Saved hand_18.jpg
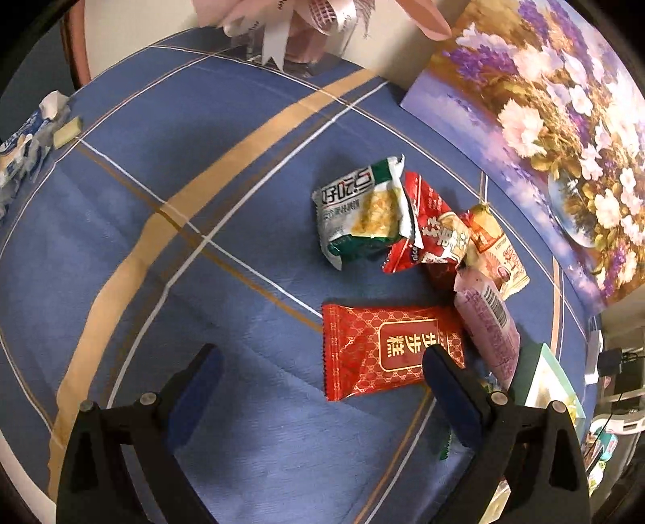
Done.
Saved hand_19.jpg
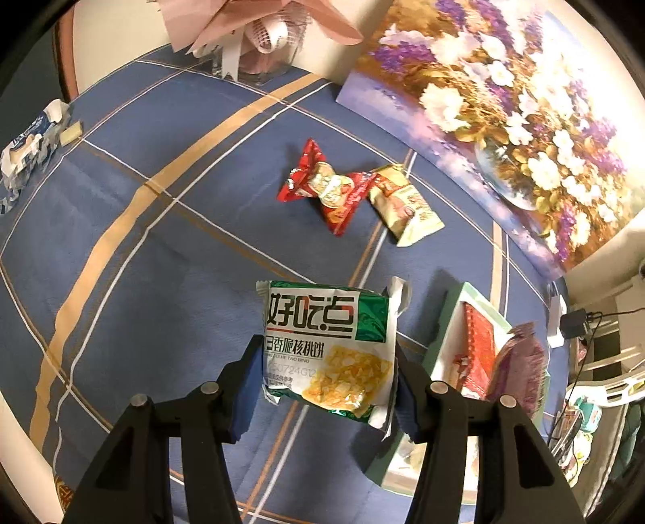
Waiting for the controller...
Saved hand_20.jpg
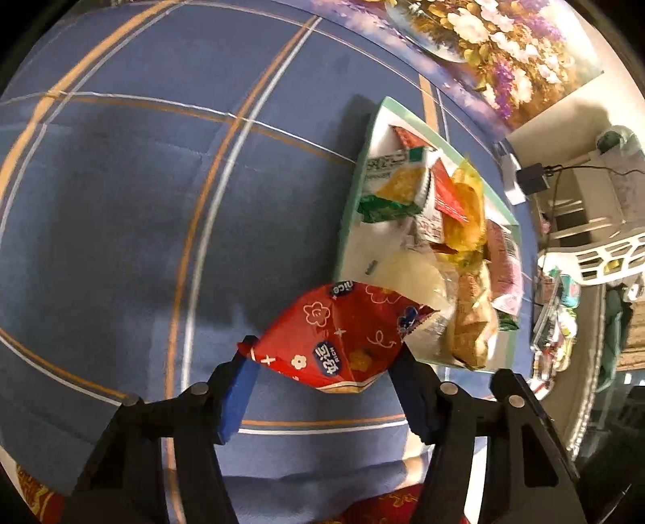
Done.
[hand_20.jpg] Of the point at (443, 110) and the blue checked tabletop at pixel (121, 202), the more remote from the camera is the point at (443, 110).
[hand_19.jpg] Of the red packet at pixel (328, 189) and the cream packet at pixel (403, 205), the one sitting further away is the cream packet.
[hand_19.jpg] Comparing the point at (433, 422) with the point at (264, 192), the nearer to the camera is the point at (433, 422).
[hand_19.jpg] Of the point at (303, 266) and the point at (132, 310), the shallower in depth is the point at (132, 310).
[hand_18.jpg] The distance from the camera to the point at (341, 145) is 214 mm.
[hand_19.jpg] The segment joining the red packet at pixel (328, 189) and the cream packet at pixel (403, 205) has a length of 90 mm.
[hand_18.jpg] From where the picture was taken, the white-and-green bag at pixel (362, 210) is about 143 mm away.
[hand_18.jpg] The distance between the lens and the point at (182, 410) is 64 mm.
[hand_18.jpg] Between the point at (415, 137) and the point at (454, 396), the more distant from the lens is the point at (415, 137).
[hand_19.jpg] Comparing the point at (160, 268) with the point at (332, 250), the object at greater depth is the point at (332, 250).
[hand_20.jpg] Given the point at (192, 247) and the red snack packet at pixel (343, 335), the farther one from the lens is the point at (192, 247).
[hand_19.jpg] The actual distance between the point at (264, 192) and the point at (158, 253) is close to 122 mm.
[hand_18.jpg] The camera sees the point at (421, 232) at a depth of 157 mm.
